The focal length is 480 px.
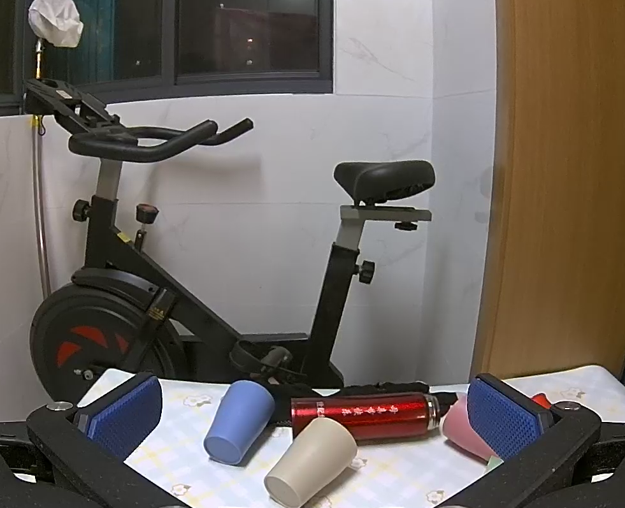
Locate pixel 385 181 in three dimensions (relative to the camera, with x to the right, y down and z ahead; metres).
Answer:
(0.139, -0.137, 0.892)

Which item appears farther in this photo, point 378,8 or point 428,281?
point 428,281

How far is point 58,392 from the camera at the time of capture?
3.780ft

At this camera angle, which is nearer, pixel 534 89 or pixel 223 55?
pixel 534 89

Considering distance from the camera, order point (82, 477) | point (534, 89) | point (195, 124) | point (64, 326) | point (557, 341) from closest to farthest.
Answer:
point (82, 477)
point (534, 89)
point (557, 341)
point (64, 326)
point (195, 124)

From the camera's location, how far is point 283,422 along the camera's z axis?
2.071 ft

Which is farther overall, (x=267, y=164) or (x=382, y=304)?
(x=382, y=304)

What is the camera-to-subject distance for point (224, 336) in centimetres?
109.0

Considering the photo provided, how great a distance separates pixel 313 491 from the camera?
0.477m

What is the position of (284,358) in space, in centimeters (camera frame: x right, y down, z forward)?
(-5.5, 20.3, 91.4)

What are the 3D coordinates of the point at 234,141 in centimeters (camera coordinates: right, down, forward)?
(-21.1, -30.4, 125.9)

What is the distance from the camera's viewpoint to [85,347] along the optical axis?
110.0cm

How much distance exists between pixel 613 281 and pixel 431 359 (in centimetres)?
60.4

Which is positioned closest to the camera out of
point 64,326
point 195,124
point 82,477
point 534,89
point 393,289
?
point 82,477

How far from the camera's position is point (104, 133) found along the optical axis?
86.6cm

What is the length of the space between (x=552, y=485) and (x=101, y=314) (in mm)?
1149

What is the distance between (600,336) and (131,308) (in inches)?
39.28

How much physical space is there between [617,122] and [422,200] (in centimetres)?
70.1

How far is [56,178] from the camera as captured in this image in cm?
128.8

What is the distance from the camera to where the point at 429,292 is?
1292mm

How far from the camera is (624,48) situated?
59.5 centimetres

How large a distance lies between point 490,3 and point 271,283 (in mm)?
935

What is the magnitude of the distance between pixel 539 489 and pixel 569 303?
76.9cm
